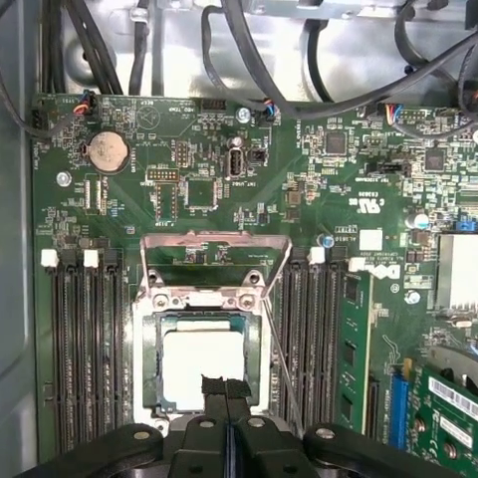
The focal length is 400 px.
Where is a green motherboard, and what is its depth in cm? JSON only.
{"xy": [358, 199], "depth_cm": 22.3}
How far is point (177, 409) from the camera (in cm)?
22.1
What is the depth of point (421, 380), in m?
0.210
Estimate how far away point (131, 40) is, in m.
0.224
